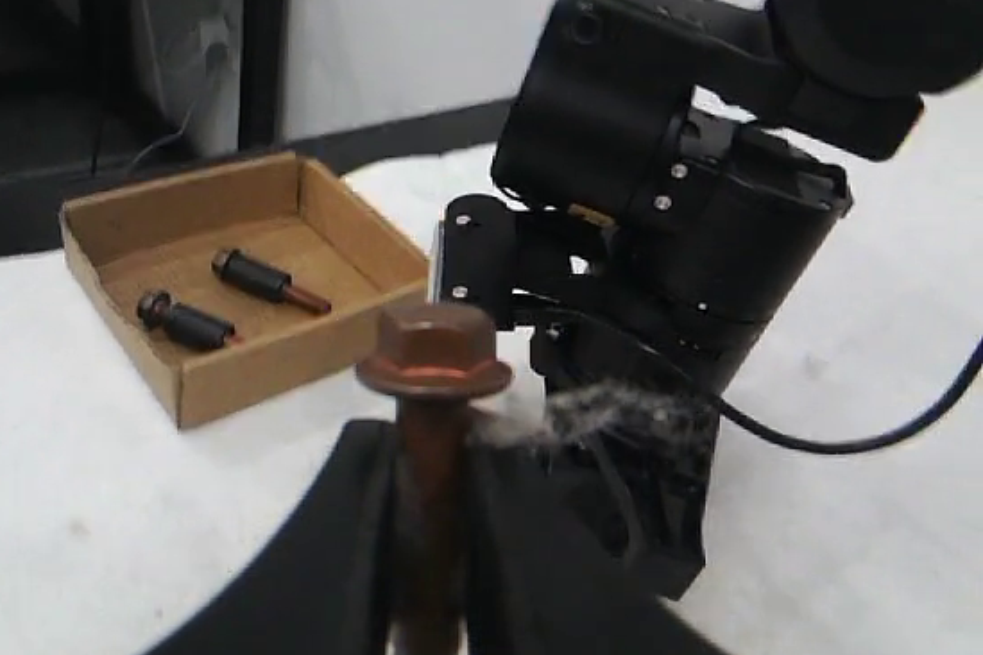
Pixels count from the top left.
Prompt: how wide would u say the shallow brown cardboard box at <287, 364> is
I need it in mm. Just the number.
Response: 169

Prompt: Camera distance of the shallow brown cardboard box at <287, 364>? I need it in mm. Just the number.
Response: 437

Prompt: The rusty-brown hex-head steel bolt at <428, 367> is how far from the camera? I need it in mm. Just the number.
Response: 106

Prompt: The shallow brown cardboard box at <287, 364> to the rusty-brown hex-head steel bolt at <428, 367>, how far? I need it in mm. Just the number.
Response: 340

